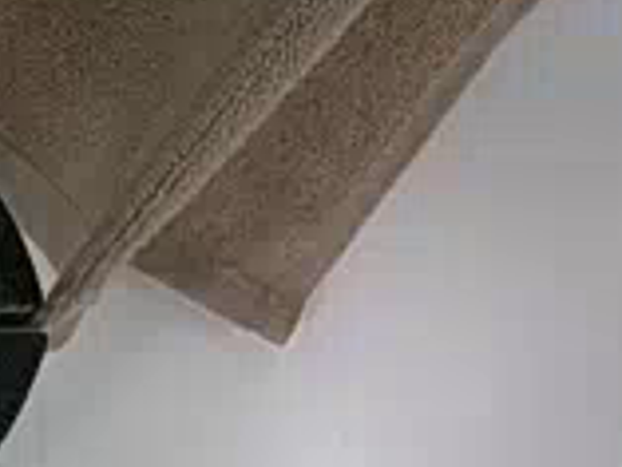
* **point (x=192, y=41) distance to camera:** 9.1 inches.
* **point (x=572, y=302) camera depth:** 12.2 inches.
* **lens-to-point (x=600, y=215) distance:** 11.8 inches.
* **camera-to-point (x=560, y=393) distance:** 12.7 inches.
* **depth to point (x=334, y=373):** 11.8 inches.
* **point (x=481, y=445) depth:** 12.7 inches.
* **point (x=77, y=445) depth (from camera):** 11.3 inches.
